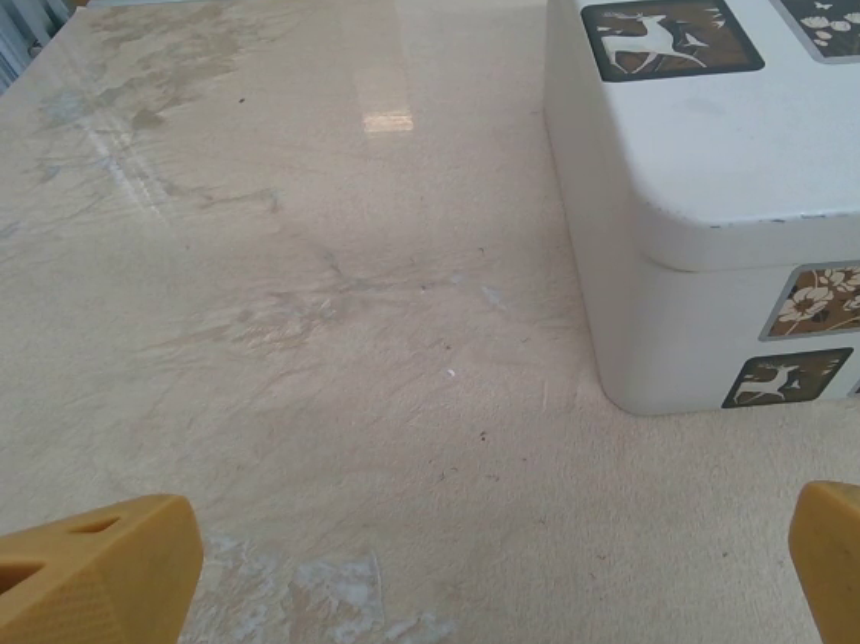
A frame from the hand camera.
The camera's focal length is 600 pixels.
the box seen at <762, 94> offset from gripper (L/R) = 6.3 cm right
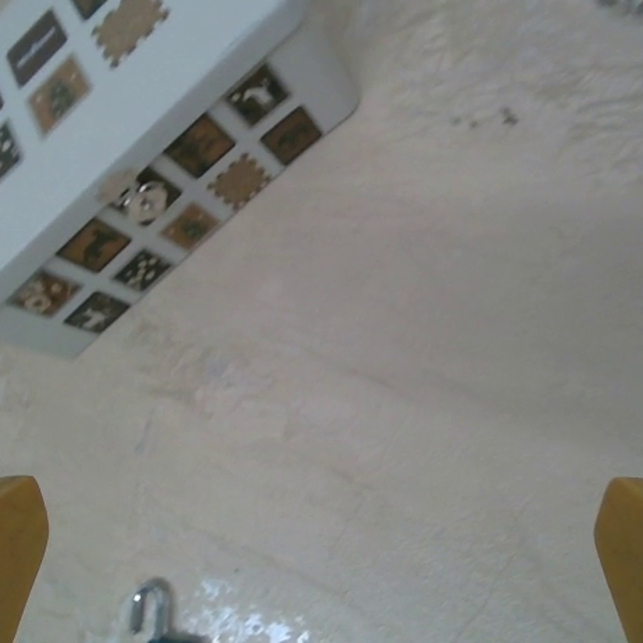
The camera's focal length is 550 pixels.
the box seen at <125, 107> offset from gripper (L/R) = 9.0 cm left
